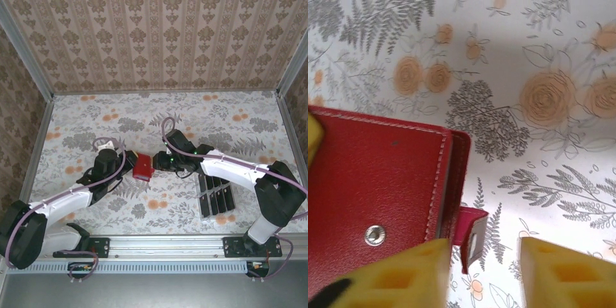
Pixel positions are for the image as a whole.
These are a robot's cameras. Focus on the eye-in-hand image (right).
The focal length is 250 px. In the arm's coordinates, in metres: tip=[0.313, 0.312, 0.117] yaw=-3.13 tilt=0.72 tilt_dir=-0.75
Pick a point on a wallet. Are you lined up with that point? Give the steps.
Wallet: at (371, 186)
Going straight down, the gripper lands at: (558, 206)
Error right in the picture ≈ -0.052 m
Error up in the picture ≈ 0.023 m
Picture right, in the arm's axes = (cos(yaw), sin(yaw)) = (cos(-3.13), sin(-3.13)) = (-1.000, -0.012)
Picture up, in the arm's axes = (-sin(yaw), cos(yaw)) = (0.012, -1.000)
Move = error right × picture right + error up × picture up = -0.052 × (-1.000, -0.012) + 0.023 × (0.012, -1.000) = (0.052, -0.022) m
Target = tip + move = (0.313, 0.312) + (0.052, -0.022) = (0.365, 0.290) m
Length of the move = √(0.052² + (-0.022)²) = 0.056 m
Lined up (within 0.02 m)? 0.056 ≥ 0.02, so no
